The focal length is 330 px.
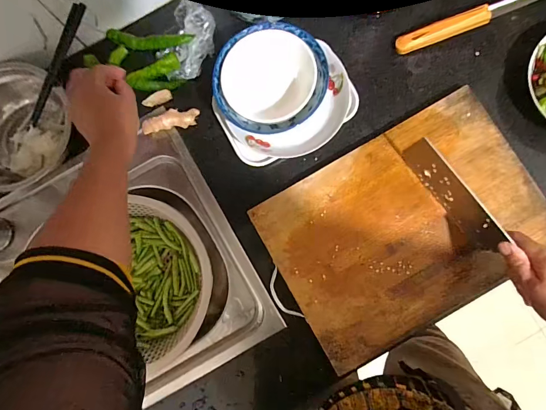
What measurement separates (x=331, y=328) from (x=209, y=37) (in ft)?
1.565

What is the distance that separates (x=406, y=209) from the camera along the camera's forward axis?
47.3cm

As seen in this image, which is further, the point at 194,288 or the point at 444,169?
the point at 194,288

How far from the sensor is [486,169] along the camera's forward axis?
1.544 ft

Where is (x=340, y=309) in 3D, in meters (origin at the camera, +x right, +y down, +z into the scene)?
(0.097, 0.148, 0.466)

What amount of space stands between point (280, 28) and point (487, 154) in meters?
0.342

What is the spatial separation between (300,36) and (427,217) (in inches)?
12.06

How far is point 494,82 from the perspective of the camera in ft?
1.738

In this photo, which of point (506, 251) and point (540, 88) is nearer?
point (506, 251)

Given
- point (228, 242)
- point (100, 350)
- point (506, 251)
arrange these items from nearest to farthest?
point (100, 350) → point (506, 251) → point (228, 242)

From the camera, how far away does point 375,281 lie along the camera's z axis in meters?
0.469

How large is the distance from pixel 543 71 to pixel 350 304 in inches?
16.94

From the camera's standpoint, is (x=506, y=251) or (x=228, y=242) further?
(x=228, y=242)

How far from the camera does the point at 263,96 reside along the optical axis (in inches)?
17.56

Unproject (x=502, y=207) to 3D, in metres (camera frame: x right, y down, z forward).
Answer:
(0.328, 0.003, 0.467)

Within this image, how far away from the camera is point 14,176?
1.668 ft

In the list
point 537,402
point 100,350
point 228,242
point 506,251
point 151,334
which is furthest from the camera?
point 537,402

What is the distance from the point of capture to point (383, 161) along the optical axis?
48.0 centimetres

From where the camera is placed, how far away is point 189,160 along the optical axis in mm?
507

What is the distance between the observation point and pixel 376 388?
1.368 feet

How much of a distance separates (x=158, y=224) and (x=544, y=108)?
61.0 cm

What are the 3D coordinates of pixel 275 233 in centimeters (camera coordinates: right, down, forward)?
(0.3, 4.1, 47.5)

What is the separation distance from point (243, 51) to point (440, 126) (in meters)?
0.302
